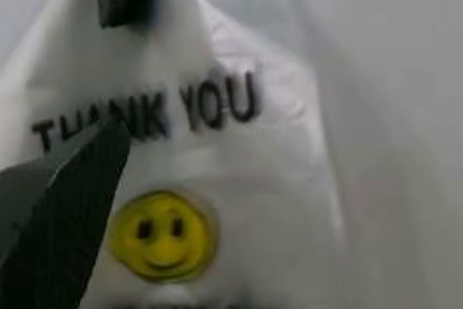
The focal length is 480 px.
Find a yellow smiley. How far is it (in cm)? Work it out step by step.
Pixel: (160, 234)
Edge pixels: (125, 207), (203, 270)
Size in the image = √((203 − 125)² + (270 − 207)²) = 100 px
Real size ≈ 9.3 cm
Depth = focal length × real size ÷ size in the image = 480 × 9.3 ÷ 100 = 44.6 cm
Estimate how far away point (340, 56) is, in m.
0.43
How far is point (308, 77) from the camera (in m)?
0.38
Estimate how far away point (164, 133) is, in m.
0.43
